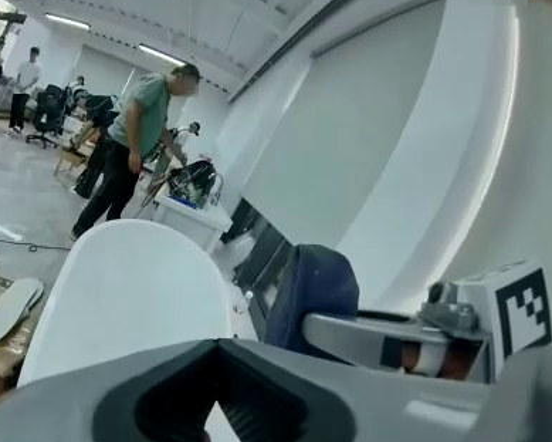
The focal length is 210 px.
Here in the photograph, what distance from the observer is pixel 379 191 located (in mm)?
595

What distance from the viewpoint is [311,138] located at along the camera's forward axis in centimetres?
144.1

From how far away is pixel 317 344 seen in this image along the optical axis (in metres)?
0.151

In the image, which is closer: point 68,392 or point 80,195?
point 68,392

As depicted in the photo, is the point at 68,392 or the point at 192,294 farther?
the point at 192,294

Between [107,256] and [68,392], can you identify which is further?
[107,256]

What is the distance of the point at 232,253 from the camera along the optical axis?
1756mm

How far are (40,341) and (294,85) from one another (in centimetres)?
253.8

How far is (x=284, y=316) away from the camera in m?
0.165

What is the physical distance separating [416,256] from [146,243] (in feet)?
3.581

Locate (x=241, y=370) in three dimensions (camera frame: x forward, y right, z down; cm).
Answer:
(7.7, -1.2, 6.3)

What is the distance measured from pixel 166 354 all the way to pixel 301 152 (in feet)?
4.919

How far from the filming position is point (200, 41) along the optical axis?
3079 mm

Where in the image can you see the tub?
[127, 297]

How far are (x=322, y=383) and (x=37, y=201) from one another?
2.735 m

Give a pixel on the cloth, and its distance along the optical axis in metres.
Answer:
(312,292), 0.168 metres

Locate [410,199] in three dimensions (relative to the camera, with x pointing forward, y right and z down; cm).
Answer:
(50.9, 32.9, -5.4)

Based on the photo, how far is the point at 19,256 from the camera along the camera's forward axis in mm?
798

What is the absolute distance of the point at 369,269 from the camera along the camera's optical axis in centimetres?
52.0
